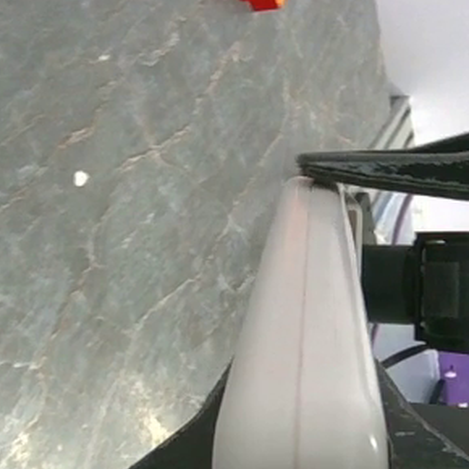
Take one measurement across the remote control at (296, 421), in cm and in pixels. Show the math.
Actual span ≈ 1.9 cm
Edge pixels: (217, 421), (384, 421)
Span in pixels = 384 - 217 = 167 px
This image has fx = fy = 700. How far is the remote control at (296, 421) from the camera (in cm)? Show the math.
Depth = focal length × actual span / span in pixels = 700 × 1.9 / 167 = 8.0 cm
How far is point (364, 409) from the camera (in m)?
0.078
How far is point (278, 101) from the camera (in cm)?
46.8
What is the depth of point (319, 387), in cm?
8.0
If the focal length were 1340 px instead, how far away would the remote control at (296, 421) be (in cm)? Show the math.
Depth = focal length × actual span / span in pixels = 1340 × 1.9 / 167 = 15.2 cm
